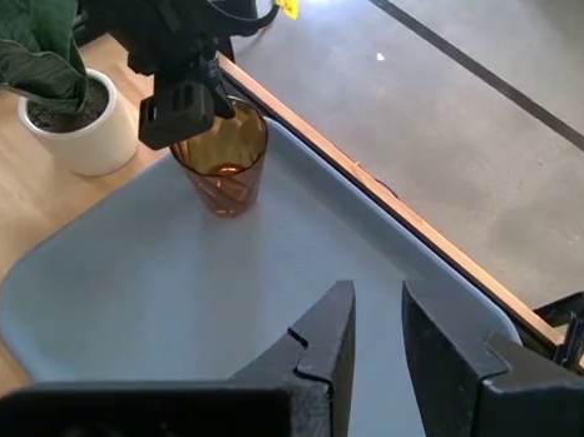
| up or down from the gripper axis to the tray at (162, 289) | Down. |
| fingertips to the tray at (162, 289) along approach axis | 0.277 m. |
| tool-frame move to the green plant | Left by 0.281 m, then up by 0.092 m, then forward by 0.255 m. |
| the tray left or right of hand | Left. |
